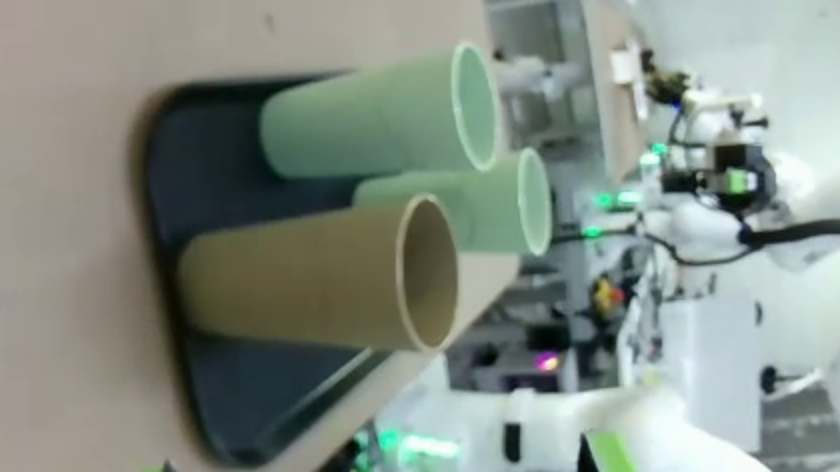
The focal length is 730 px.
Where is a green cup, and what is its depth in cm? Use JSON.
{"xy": [427, 113], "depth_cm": 45.7}
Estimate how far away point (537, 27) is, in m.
4.566
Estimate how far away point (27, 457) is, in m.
0.339
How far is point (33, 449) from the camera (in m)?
0.343
